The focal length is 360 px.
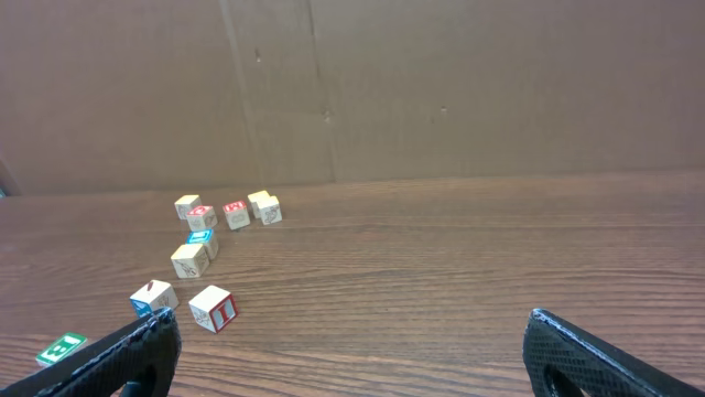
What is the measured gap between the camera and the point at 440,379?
27.8 centimetres

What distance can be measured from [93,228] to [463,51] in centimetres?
66.9

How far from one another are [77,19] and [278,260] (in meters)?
0.570

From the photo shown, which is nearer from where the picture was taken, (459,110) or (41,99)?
(459,110)

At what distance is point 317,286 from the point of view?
399 mm

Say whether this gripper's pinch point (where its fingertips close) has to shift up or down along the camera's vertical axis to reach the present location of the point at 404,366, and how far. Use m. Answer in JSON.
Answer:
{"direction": "down", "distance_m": 0.104}

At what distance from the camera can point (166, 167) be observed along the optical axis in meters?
0.721

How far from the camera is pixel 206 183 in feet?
2.359

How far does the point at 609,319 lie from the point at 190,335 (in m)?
0.390

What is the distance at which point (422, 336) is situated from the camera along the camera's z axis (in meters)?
0.318

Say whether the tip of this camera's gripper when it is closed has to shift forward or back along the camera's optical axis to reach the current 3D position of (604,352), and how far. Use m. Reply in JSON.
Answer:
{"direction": "back", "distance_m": 0.027}

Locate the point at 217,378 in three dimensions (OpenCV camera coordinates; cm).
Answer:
(-11.3, 15.5, 30.4)

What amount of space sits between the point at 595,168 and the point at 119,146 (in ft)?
2.868

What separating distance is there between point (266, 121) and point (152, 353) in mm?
584

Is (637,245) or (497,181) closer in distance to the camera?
(637,245)

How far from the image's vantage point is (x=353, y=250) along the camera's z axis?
1.492 ft

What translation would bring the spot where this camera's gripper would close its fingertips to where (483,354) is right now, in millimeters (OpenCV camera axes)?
(111, 95, 199)

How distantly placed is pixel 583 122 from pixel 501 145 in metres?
0.118

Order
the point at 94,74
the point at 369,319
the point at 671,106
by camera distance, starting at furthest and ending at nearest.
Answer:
the point at 94,74, the point at 671,106, the point at 369,319

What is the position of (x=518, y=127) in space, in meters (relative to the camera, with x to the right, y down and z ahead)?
(0.264, -0.109, 0.555)

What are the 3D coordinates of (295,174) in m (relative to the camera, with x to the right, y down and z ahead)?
(-0.100, -0.041, 0.668)

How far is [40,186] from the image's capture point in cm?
82.4

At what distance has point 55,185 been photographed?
31.99 inches

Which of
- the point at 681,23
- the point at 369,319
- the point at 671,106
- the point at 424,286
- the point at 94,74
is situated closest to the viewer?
the point at 369,319

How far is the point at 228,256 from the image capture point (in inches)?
18.78

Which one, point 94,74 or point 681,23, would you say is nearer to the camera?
point 681,23

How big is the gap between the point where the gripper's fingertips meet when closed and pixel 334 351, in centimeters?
24.4
